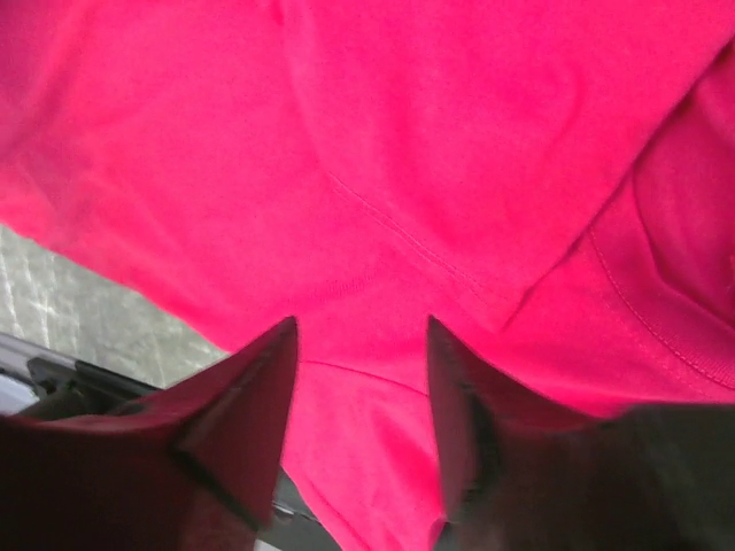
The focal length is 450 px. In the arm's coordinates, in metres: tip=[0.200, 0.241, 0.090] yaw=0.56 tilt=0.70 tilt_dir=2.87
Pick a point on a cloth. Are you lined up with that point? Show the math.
Cloth: pixel (503, 169)
Spot straight below the gripper: (444, 261)
Offset right in the picture ≈ 0.023 m
Offset up in the picture ≈ 0.044 m
Picture right, in the arm's axes = (cos(yaw), sin(yaw)) = (cos(0.56), sin(0.56)) = (0.847, 0.531)
Picture up, in the arm's axes = (-sin(yaw), cos(yaw)) = (-0.531, 0.847)
Move = offset right · picture right + offset up · picture up = 0.023 · (0.847, 0.531) + 0.044 · (-0.531, 0.847) = (-0.004, 0.049) m
New position = tip + move = (0.200, 0.241) + (-0.004, 0.049) = (0.196, 0.290) m
Length of the move = √((-0.004)² + 0.049²) = 0.049 m
Lined up (within 0.02 m)? 0.049 ≥ 0.02, so no
